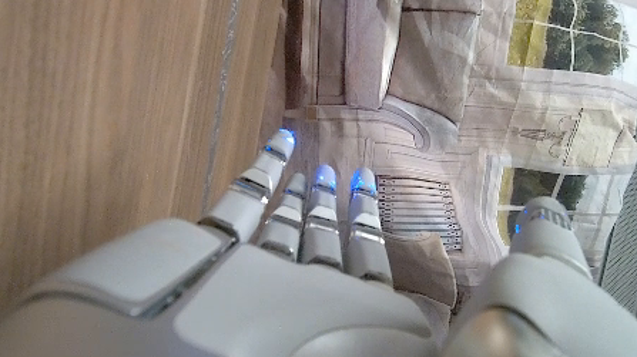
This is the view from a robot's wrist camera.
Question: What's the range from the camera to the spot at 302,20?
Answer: Roughly 602 millimetres

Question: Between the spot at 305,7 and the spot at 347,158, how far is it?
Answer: Roughly 266 millimetres

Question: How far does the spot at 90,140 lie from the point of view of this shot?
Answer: Roughly 192 millimetres

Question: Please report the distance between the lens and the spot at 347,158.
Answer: Roughly 582 millimetres

